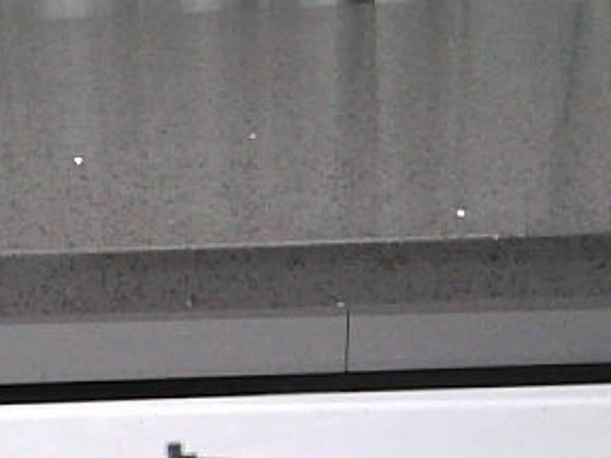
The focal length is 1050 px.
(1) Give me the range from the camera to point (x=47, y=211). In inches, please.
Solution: Maybe 24.0in.
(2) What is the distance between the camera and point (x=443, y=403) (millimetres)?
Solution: It's about 604mm away.
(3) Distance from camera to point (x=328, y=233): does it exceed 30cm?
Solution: yes
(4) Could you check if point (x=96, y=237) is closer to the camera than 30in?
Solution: yes
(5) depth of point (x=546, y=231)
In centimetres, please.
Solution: That's 58.5cm.
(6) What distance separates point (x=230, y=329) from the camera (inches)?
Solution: About 23.4in from the camera.
